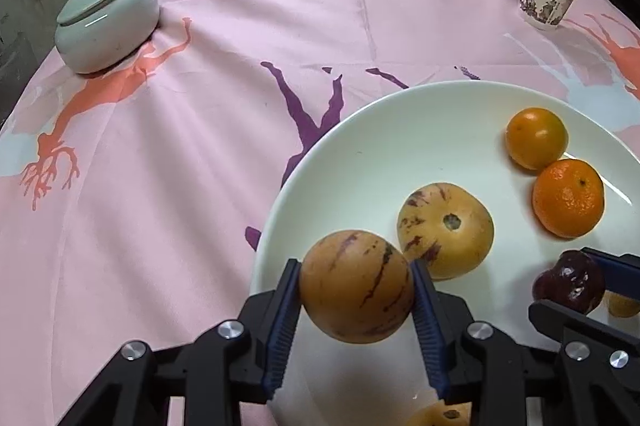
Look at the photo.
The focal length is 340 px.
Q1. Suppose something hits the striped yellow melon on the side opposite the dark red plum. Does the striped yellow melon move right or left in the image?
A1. right

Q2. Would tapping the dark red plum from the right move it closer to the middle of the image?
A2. yes

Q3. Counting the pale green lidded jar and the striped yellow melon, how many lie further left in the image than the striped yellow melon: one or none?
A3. one

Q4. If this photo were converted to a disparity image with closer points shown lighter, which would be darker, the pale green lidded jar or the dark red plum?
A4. the pale green lidded jar

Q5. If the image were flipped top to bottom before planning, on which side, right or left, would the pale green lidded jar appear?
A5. left

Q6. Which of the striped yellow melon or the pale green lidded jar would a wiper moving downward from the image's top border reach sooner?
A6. the pale green lidded jar

